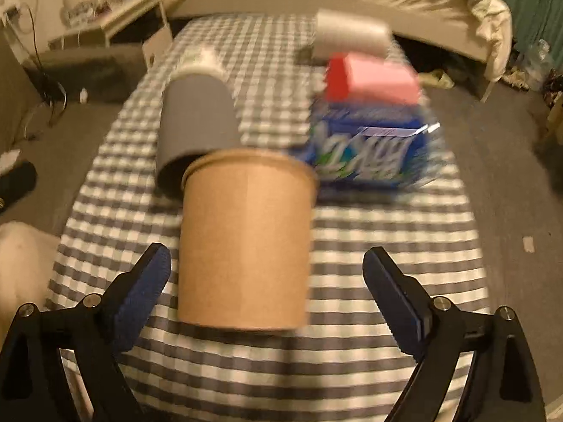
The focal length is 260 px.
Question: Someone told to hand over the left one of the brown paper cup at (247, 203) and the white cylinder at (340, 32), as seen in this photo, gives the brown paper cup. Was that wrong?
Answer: no

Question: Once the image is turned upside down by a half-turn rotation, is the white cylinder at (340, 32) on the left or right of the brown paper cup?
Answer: left

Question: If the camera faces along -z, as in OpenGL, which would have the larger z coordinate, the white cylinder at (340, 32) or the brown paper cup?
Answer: the brown paper cup

